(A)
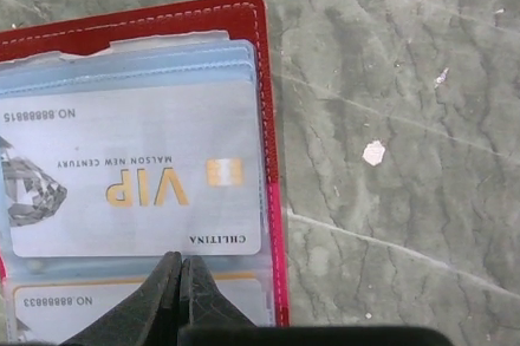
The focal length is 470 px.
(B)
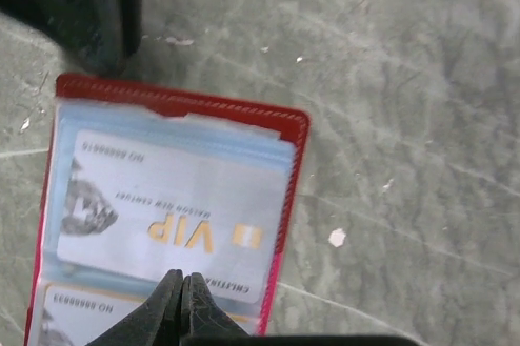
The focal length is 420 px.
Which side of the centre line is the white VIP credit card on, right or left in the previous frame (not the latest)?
left

